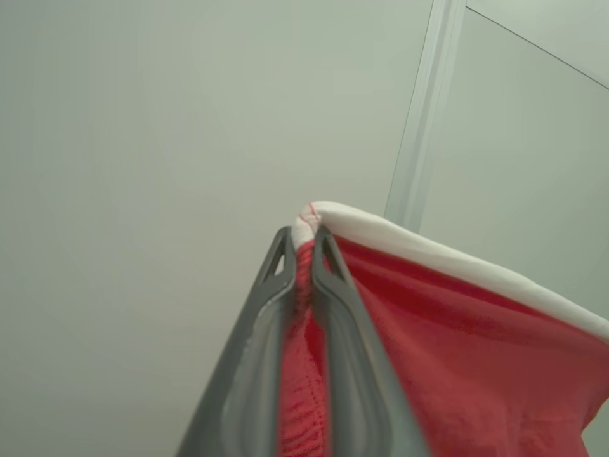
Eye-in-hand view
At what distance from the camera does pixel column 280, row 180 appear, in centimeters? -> Roughly 42.1 cm.
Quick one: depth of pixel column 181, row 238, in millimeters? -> Roughly 372 mm.
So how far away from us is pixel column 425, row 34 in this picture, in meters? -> Roughly 0.479 m.
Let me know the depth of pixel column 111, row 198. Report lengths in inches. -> Roughly 13.4 in.
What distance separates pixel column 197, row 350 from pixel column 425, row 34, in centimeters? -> Roughly 56.6 cm.
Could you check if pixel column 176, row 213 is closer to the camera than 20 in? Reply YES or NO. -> YES.
